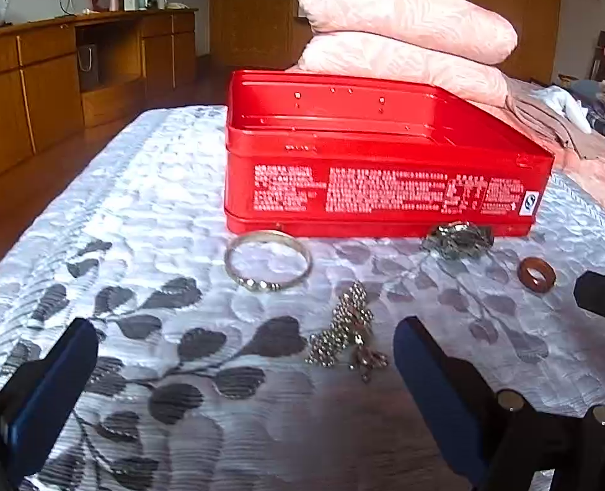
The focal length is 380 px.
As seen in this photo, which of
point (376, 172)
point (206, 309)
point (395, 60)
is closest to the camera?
point (206, 309)

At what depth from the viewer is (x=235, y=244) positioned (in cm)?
22.6

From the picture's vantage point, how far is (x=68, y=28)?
1.33 m

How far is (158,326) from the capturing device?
0.17 meters

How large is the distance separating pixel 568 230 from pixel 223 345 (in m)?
0.31

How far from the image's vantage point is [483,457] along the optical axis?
0.06 meters

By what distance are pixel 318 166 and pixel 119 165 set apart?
0.20 m

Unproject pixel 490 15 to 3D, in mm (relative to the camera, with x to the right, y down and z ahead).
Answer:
(581, -649, 872)

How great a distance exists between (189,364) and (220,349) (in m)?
0.01

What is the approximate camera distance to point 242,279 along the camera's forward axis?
20.1 centimetres

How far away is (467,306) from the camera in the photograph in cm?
20.1

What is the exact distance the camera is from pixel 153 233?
0.23 m

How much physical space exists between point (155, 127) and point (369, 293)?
0.33m

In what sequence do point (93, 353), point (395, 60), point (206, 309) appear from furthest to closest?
point (395, 60) → point (206, 309) → point (93, 353)

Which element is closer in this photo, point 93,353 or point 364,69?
point 93,353

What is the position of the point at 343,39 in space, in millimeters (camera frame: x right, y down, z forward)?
(136, -587, 980)

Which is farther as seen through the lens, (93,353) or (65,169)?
(65,169)

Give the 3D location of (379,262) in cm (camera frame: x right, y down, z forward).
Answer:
(4.7, 1.1, 22.8)

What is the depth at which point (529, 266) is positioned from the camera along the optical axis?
234 millimetres

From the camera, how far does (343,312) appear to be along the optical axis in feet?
0.62

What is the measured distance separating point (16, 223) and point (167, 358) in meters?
1.31

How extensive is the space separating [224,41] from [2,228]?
349.0cm

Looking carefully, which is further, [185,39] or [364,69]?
[185,39]
